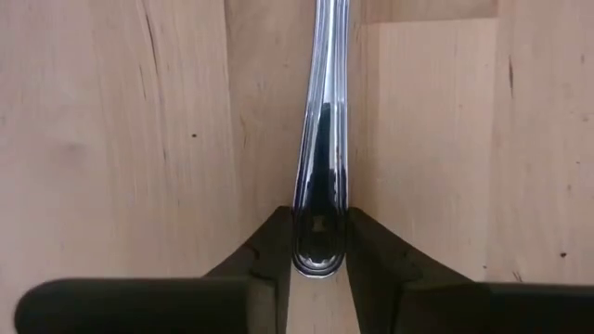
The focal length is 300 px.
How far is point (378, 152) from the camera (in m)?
0.093
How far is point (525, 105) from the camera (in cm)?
9.0
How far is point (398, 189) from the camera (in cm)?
9.5
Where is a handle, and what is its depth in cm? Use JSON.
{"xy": [320, 245], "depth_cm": 9.5}
